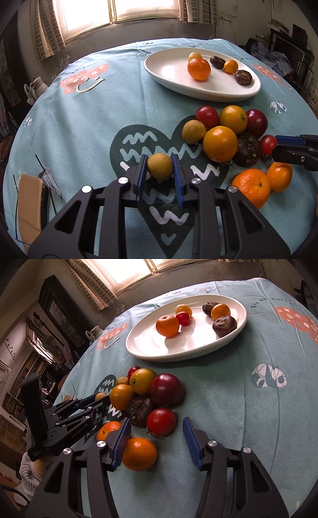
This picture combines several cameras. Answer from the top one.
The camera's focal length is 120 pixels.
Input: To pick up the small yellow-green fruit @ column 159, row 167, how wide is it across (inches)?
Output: Around 0.9 inches
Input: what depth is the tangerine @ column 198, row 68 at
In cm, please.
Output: Around 19.5 centimeters
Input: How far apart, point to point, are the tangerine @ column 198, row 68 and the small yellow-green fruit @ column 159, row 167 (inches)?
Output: Around 7.1 inches
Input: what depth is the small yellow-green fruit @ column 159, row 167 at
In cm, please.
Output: Around 10.2 centimeters
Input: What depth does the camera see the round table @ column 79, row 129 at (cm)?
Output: Around 15.6 centimeters
